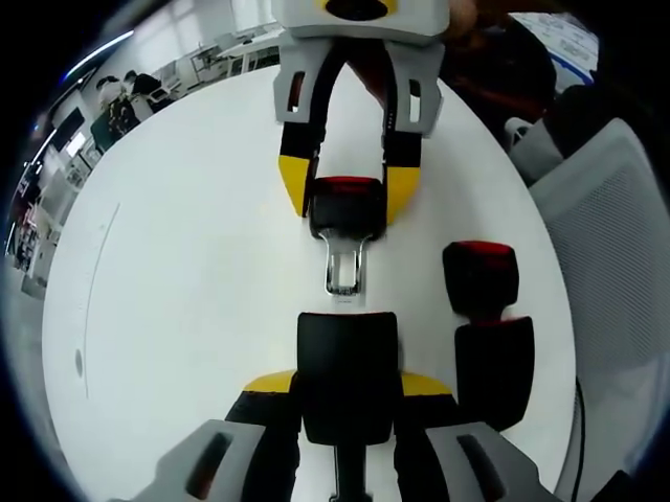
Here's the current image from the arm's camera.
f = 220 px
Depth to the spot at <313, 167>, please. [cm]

13.4

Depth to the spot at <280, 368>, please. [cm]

12.1

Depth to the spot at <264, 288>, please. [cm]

14.1

